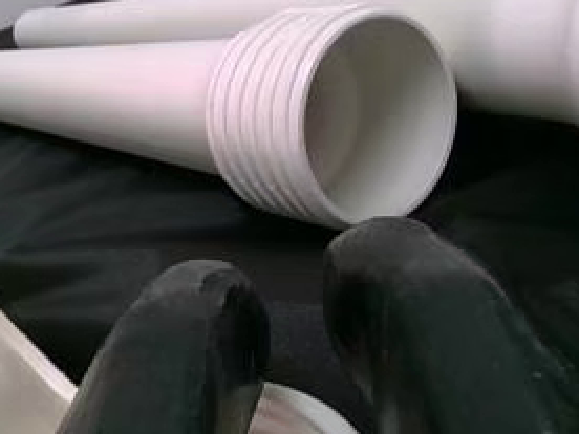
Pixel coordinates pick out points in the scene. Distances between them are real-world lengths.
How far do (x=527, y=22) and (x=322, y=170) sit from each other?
5.7 cm

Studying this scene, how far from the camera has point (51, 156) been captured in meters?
0.340

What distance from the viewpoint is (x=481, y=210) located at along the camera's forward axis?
0.654 feet

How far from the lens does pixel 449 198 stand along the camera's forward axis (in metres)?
0.207

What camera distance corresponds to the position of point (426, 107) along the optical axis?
20.4cm

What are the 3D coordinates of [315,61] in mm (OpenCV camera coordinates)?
(5, -33, 179)

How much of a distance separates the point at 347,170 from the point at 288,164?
2.9 centimetres

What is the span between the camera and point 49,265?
26.1 cm

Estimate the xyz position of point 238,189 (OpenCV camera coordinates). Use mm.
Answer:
(-13, -7, 212)

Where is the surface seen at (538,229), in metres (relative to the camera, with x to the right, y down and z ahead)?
(0.053, 0.003, 0.189)

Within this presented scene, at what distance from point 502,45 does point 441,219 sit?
4.2 centimetres

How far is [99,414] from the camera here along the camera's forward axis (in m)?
0.065

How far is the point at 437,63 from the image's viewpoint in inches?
7.76

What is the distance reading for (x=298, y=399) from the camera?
0.336ft

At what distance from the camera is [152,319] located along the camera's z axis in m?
0.078

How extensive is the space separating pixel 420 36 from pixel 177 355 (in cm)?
13.8

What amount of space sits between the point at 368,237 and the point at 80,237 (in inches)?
7.69
